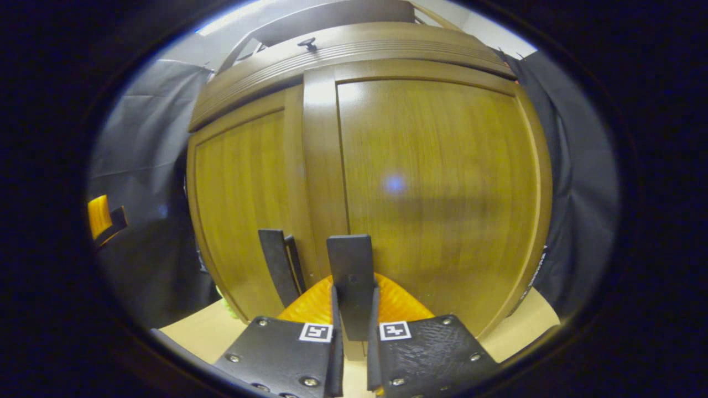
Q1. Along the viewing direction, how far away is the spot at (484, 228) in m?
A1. 0.148

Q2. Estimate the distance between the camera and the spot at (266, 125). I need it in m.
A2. 0.178

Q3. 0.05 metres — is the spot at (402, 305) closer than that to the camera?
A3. no

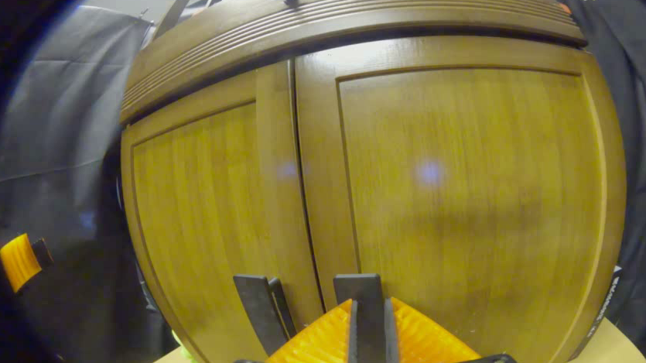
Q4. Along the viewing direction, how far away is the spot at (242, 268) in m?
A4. 0.213

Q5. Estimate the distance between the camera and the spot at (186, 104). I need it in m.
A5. 0.224

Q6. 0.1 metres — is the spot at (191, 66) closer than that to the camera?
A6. no

